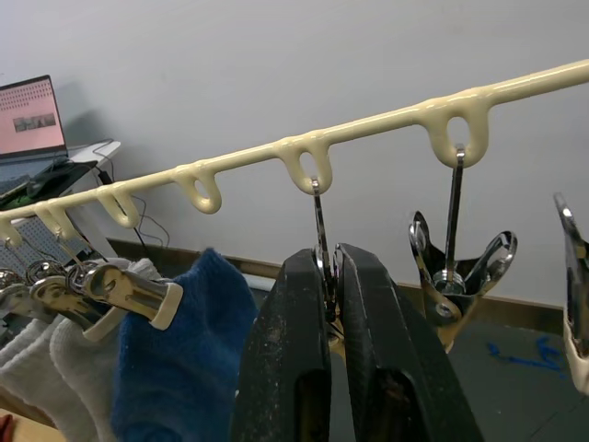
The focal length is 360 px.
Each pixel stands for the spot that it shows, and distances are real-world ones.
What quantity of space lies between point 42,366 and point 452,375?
20.1 cm

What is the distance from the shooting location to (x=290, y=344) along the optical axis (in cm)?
6.3

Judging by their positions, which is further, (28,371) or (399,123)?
(28,371)

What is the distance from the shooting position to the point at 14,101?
107.5 cm

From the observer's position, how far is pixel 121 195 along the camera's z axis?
0.146m

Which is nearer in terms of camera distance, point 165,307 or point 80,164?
point 165,307

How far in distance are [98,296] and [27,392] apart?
0.097 meters

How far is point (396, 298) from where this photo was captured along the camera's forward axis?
0.241ft

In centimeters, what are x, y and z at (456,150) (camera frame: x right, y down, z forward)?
(5.1, -2.1, 11.2)

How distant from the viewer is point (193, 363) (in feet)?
0.603

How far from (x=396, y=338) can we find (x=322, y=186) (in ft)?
0.208

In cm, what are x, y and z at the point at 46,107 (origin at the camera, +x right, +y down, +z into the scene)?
(-72.8, -32.4, 104.0)

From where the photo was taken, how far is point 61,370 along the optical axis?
177 millimetres

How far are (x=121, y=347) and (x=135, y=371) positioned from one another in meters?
0.014

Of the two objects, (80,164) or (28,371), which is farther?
(80,164)

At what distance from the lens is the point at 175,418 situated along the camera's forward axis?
18.5 cm

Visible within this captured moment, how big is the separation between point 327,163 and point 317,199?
1.3 cm

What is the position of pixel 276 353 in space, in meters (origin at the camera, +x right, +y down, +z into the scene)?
(-0.003, 0.024, 0.062)

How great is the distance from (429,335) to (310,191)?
6.3cm

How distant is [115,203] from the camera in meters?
0.150

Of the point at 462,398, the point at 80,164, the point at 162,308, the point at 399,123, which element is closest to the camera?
the point at 462,398

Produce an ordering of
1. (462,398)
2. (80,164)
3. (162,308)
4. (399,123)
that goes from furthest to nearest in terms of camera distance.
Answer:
(80,164)
(162,308)
(399,123)
(462,398)

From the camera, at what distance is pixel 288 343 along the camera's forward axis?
0.064 m
